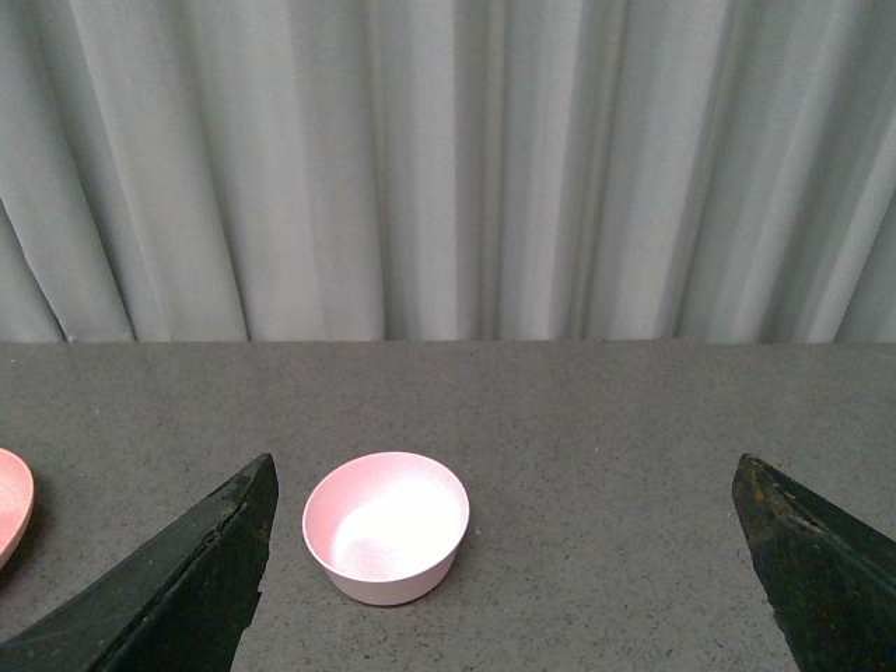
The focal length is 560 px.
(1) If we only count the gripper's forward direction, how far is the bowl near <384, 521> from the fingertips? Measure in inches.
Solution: 9.2
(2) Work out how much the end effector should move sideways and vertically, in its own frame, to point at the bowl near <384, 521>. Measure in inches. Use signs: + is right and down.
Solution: -2.3, 10.7
